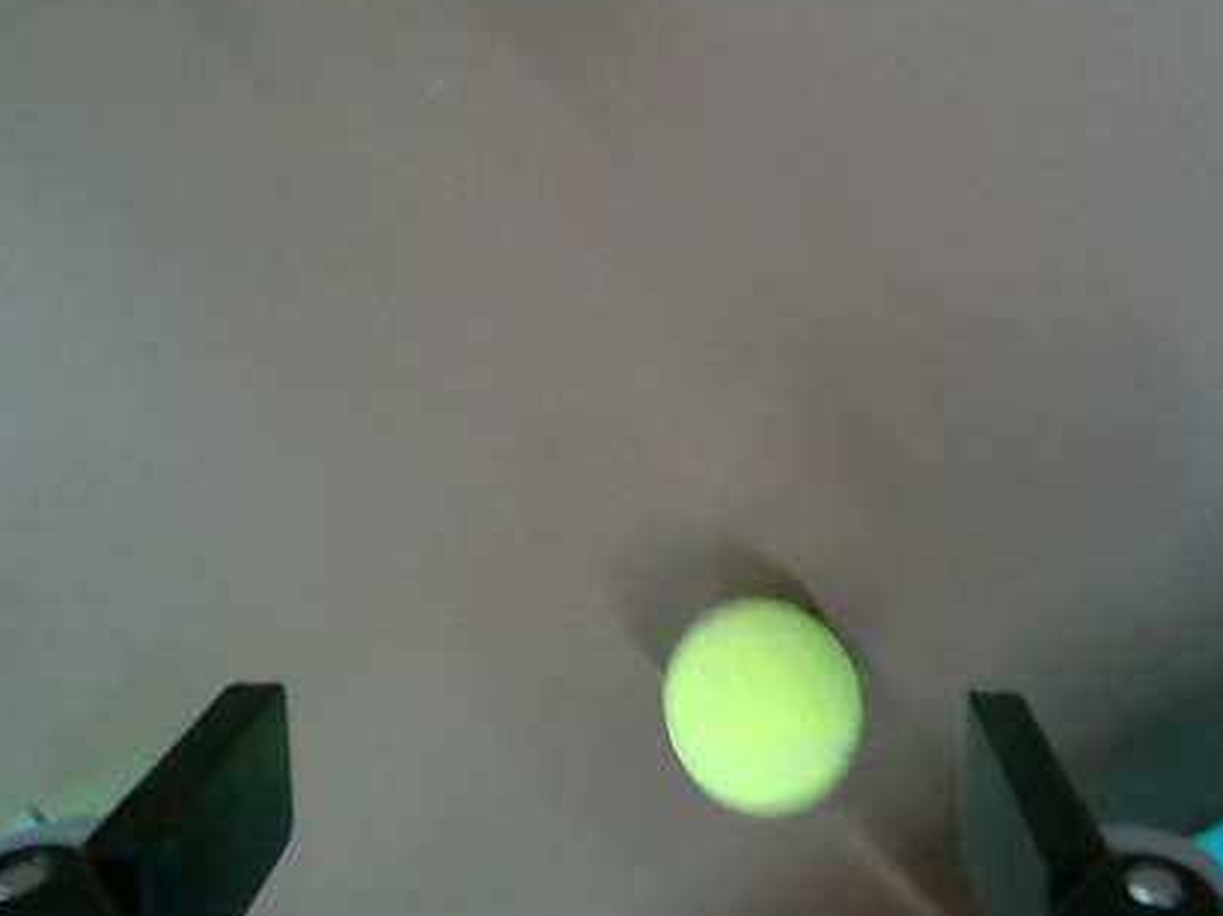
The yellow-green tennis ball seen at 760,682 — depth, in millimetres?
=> I'd estimate 374 mm.
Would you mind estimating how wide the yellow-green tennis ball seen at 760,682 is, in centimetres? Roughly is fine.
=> I'd say 7 cm.
